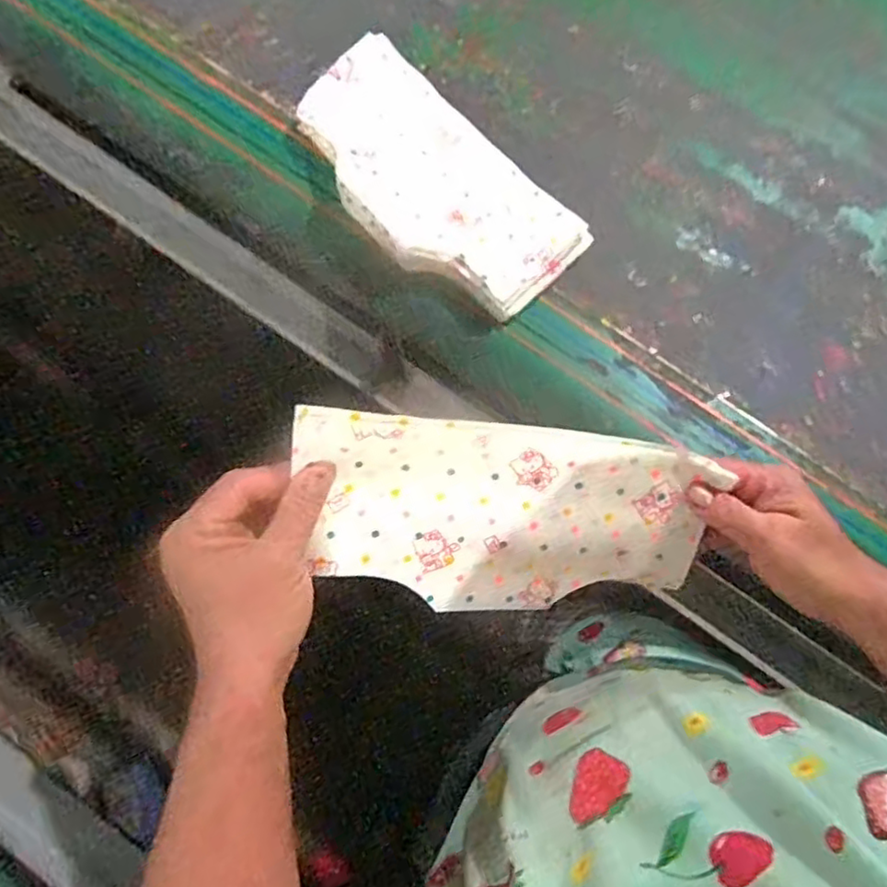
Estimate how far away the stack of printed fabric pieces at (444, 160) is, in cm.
62.6
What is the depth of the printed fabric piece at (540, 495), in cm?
44.3
